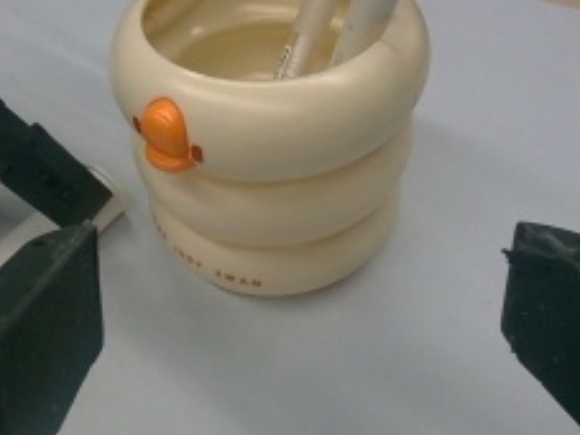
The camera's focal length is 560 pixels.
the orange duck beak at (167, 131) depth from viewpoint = 15.0 cm
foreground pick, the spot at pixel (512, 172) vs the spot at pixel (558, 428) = the spot at pixel (558, 428)
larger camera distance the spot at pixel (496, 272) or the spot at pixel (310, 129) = the spot at pixel (496, 272)
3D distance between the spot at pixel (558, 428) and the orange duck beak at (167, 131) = 15.7 cm
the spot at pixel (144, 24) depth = 17.4 cm
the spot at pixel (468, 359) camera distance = 20.2 cm
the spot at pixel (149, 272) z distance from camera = 22.6 cm
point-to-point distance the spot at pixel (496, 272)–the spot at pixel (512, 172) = 5.8 cm
